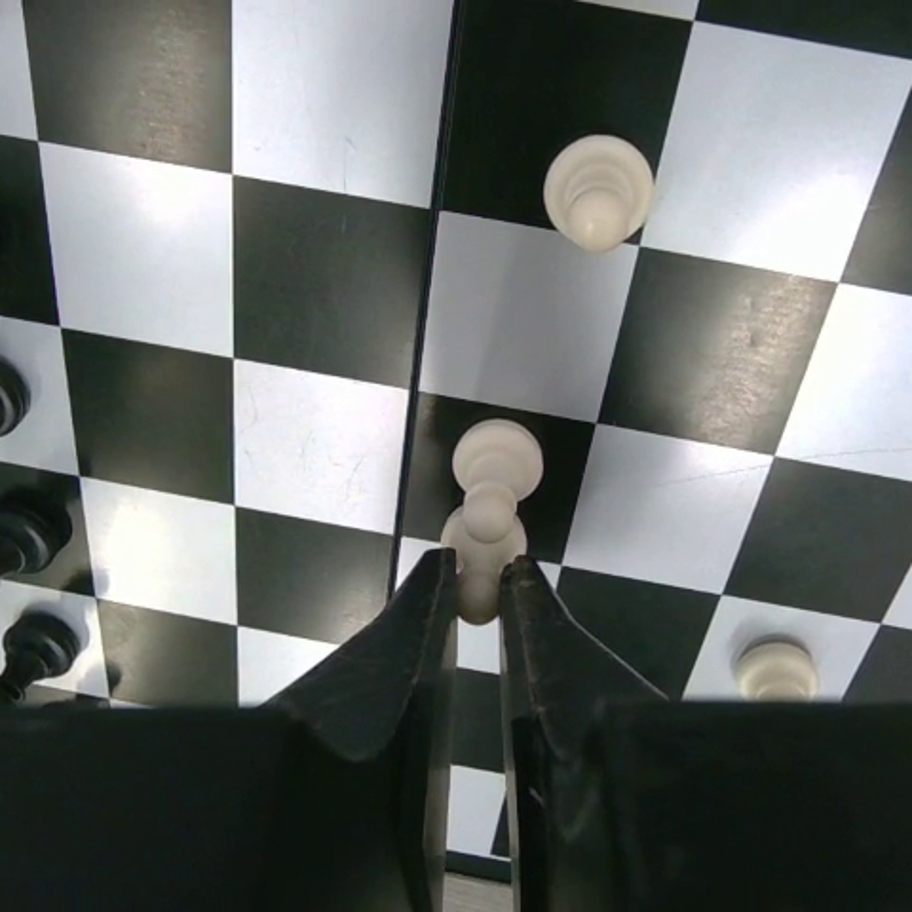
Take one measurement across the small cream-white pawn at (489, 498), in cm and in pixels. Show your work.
True size ≈ 3.4 cm
Edge pixels: (463, 617), (507, 420)
Size in the image = sqrt((507 - 463)^2 + (617 - 420)^2) = 202 px
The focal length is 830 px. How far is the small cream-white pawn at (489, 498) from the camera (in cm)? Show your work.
Distance = focal length * true size / size in the image = 830 * 3.4 / 202 = 14.0 cm
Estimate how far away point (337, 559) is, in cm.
16.5
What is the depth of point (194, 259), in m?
0.136
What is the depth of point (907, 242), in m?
0.123
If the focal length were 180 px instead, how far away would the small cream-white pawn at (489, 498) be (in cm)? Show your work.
Distance = focal length * true size / size in the image = 180 * 3.4 / 202 = 3.0 cm
